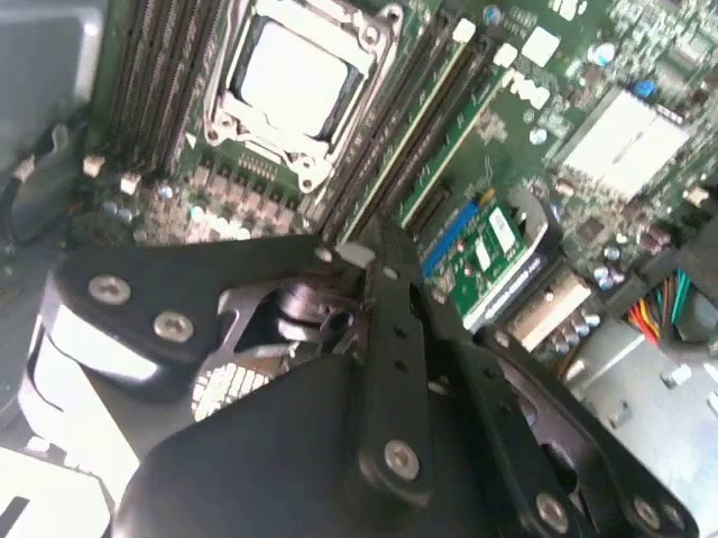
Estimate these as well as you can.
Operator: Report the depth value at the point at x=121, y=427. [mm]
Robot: 67 mm
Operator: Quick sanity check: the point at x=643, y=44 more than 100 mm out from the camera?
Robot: yes
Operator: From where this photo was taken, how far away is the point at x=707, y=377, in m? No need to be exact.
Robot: 0.22 m
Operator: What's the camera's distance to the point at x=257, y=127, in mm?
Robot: 228 mm
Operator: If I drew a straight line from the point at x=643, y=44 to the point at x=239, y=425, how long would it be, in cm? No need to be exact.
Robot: 24 cm
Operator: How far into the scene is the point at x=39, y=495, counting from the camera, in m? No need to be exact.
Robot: 0.19 m
